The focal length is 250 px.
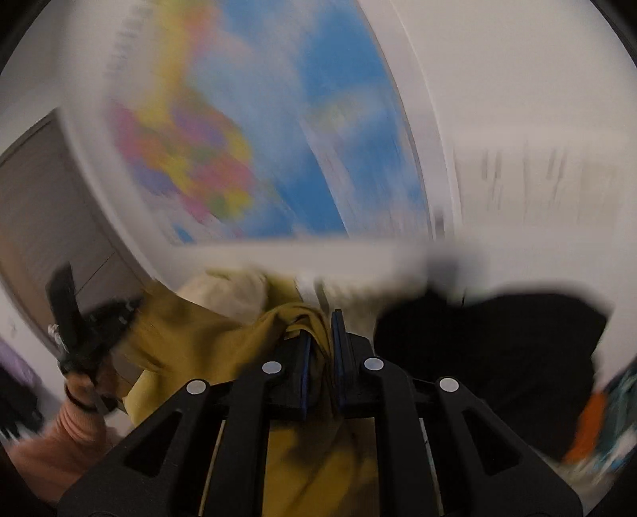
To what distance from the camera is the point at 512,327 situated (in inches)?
9.07

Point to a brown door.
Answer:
[43, 222]

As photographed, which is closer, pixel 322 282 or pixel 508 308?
pixel 508 308

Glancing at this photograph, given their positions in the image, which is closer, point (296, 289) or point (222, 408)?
point (222, 408)

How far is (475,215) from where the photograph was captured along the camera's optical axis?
0.26 meters

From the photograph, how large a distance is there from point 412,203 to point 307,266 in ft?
0.88

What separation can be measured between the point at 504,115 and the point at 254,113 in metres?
0.33

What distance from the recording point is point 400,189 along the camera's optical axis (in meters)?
0.30

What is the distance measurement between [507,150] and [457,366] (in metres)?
0.26

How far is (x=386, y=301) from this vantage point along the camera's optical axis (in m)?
0.42

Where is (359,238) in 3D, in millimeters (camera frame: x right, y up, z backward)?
(69, 28, -388)

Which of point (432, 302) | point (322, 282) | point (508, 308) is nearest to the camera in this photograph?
point (508, 308)

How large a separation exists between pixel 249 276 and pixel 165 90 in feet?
1.64

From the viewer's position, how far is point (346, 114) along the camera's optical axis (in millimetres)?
261

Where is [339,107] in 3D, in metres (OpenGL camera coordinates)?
(0.028, 0.182, -0.258)

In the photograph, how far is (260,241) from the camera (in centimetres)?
53.2

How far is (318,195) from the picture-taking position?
14.56 inches

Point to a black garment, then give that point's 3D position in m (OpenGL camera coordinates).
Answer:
(497, 349), at (0.223, -0.116, -0.223)

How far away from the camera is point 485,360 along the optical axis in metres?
0.23
